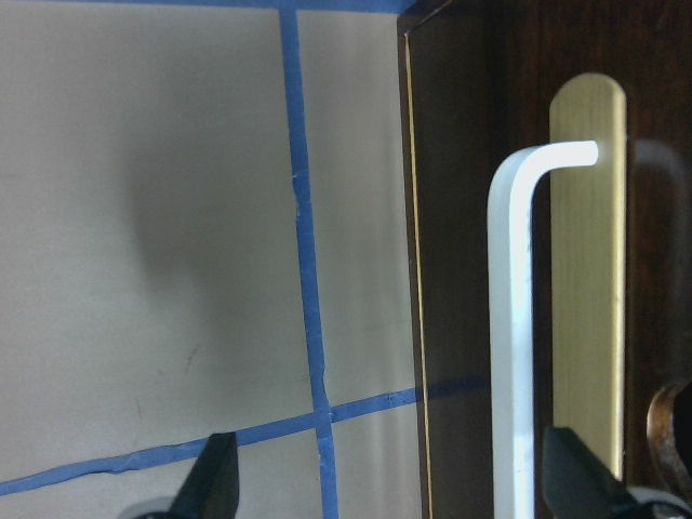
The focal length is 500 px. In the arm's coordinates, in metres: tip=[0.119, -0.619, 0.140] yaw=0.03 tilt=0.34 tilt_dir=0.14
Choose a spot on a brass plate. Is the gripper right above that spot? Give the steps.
Brass plate: pixel (589, 269)
Going straight down, the gripper lands at: (291, 343)
Offset right in the picture ~ 0.064 m
Offset up in the picture ~ 0.053 m
Picture right, in the arm's axes = (cos(yaw), sin(yaw)) = (cos(0.03), sin(0.03)) = (1.000, 0.030)
Picture up, in the arm's axes = (-sin(yaw), cos(yaw)) = (-0.030, 1.000)
Move = offset right * picture right + offset up * picture up = 0.064 * (1.000, 0.030) + 0.053 * (-0.030, 1.000) = (0.062, 0.055) m
New position = tip + move = (0.119, -0.619) + (0.062, 0.055) = (0.181, -0.564) m
Distance to move = sqrt(0.062**2 + 0.055**2) = 0.083 m
Lined up (within 0.02 m)? 0.083 >= 0.02, so no
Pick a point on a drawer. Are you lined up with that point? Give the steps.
Drawer: pixel (453, 216)
Going straight down, the gripper lands at: (291, 343)
Offset right in the picture ~ 0.074 m
Offset up in the picture ~ 0.071 m
Picture right, in the arm's axes = (cos(yaw), sin(yaw)) = (cos(0.03), sin(0.03)) = (1.000, 0.030)
Picture up, in the arm's axes = (-sin(yaw), cos(yaw)) = (-0.030, 1.000)
Move = offset right * picture right + offset up * picture up = 0.074 * (1.000, 0.030) + 0.071 * (-0.030, 1.000) = (0.072, 0.073) m
New position = tip + move = (0.119, -0.619) + (0.072, 0.073) = (0.191, -0.546) m
Distance to move = sqrt(0.072**2 + 0.073**2) = 0.103 m
Lined up (within 0.02 m)? 0.103 >= 0.02, so no
